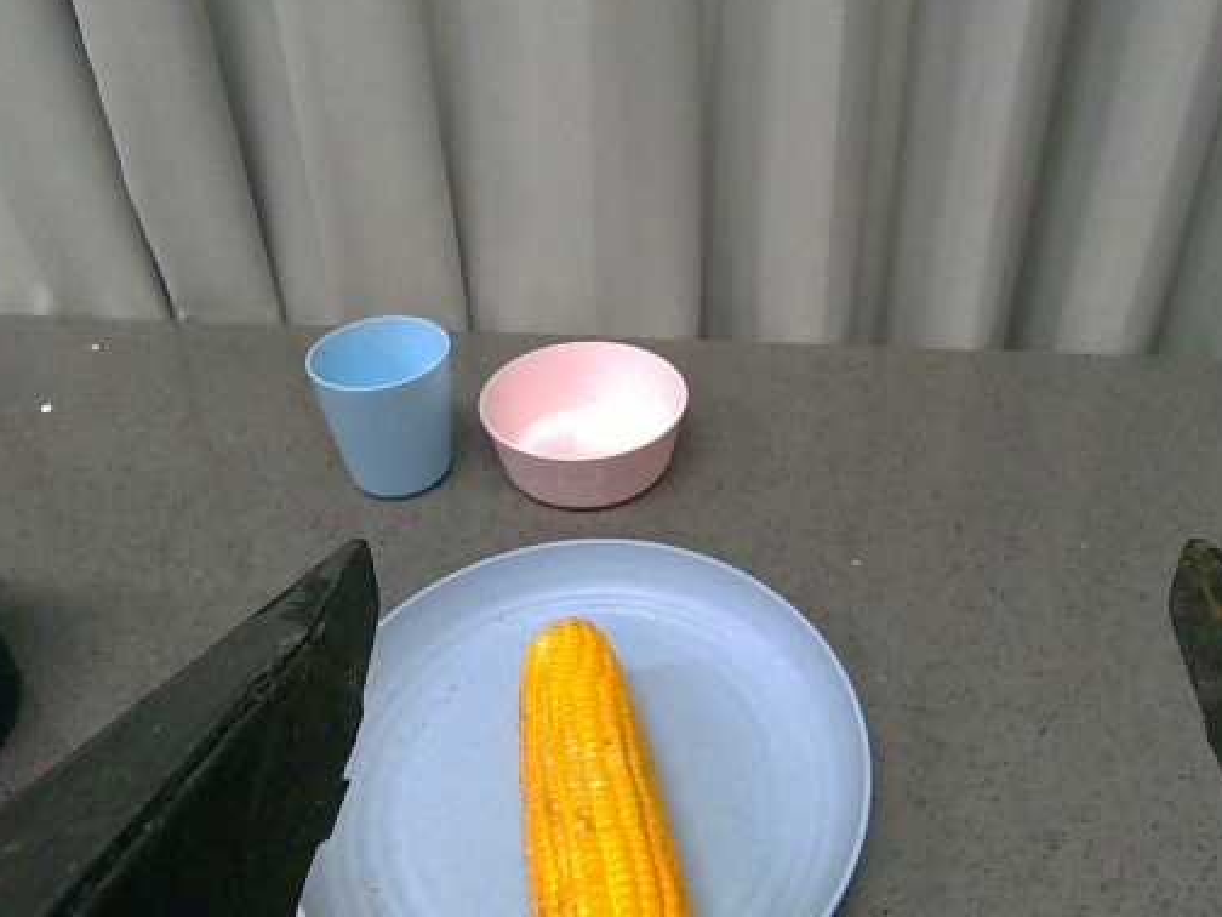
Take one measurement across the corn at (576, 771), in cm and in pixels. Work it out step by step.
Actual span ≈ 4.9 cm
Endpoints: (519, 777), (652, 765)
Span in pixels = √((652 - 519)² + (777 - 765)²) = 134 px
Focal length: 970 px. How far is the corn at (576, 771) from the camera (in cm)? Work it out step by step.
Depth = focal length × actual span / span in pixels = 970 × 4.9 / 134 = 35.5 cm
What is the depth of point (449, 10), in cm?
60.9
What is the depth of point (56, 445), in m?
0.601
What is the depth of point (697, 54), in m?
0.615
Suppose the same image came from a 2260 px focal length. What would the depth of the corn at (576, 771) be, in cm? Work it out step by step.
Depth = focal length × actual span / span in pixels = 2260 × 4.9 / 134 = 82.6 cm
